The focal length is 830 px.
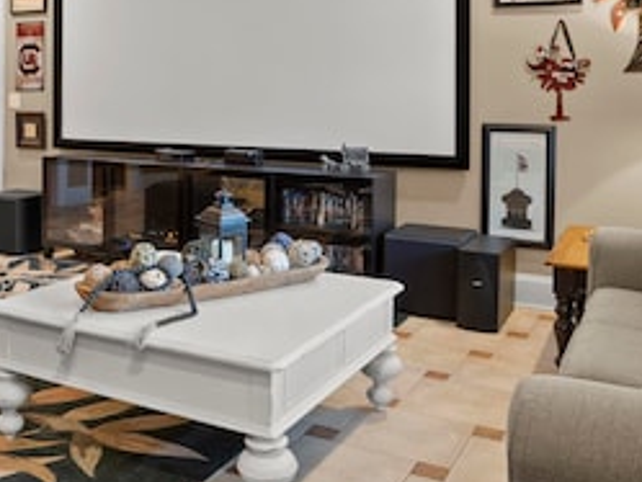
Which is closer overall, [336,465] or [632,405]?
[632,405]

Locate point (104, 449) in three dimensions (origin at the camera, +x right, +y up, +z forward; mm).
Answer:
(-739, -701, 2853)

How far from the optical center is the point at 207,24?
5.56 meters

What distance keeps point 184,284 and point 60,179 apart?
332 centimetres

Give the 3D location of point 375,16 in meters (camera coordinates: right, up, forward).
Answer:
(0.32, 1.38, 5.11)

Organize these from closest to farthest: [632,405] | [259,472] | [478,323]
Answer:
[632,405], [259,472], [478,323]

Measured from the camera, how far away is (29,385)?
300 centimetres

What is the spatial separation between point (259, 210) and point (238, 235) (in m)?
1.69

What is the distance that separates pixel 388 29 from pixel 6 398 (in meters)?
3.28

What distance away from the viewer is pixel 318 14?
5.23 metres

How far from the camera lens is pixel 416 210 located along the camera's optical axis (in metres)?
5.25

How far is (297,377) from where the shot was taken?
2.59 m

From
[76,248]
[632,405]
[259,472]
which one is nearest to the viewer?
[632,405]

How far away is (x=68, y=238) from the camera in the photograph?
5.83 m

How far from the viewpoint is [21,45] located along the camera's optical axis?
20.7 ft

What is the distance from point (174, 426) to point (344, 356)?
0.69 metres

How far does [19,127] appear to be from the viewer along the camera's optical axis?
21.0 feet

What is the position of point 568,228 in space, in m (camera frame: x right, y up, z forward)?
(1.26, 0.10, 4.76)

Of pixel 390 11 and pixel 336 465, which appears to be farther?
pixel 390 11

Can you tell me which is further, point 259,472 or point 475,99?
point 475,99

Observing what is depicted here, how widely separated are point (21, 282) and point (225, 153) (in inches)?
61.7

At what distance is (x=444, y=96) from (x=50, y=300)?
2.93 metres

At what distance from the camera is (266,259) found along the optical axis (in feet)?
10.4
